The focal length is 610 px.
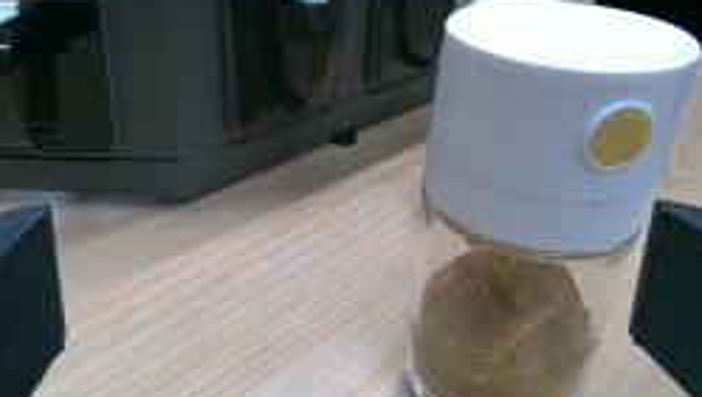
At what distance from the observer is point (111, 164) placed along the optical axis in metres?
0.309

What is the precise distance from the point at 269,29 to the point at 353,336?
158mm

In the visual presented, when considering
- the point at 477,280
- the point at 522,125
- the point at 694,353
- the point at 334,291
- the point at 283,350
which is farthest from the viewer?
the point at 334,291

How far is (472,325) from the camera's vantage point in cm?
18.9

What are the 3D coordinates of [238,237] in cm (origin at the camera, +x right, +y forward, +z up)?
(-5.8, 30.9, -2.0)

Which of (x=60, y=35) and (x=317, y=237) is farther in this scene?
(x=317, y=237)

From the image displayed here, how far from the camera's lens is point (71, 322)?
0.808ft

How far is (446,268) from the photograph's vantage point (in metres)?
0.187

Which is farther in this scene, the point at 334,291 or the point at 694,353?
the point at 334,291

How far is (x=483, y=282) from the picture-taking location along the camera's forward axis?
181 millimetres

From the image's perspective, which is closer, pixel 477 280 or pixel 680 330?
pixel 680 330

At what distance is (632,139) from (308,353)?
0.143 meters

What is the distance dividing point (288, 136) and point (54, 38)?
0.144 meters

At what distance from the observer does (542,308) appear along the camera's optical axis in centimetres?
18.1

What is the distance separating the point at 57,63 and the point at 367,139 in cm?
20.8

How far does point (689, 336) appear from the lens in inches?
3.75

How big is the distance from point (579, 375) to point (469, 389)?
0.035m

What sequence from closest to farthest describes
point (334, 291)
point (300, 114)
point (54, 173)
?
point (334, 291), point (54, 173), point (300, 114)

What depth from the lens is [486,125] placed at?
0.517ft

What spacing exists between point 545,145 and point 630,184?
0.085 ft

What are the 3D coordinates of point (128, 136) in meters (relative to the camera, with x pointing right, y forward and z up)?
(-0.114, 0.300, 0.032)

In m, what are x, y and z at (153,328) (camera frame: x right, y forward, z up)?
(-0.082, 0.247, -0.054)

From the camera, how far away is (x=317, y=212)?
0.336 meters
